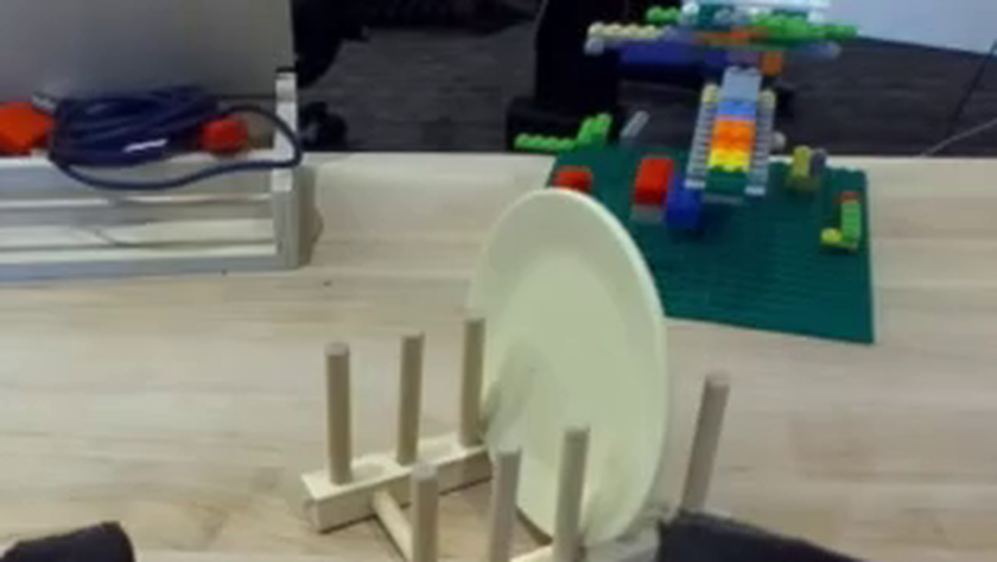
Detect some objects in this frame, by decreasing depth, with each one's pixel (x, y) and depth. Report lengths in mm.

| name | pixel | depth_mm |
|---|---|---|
| dark blue cable | [163, 122] | 550 |
| colorful lego model | [843, 236] | 541 |
| green lego baseplate | [757, 261] | 540 |
| cream plate | [569, 306] | 348 |

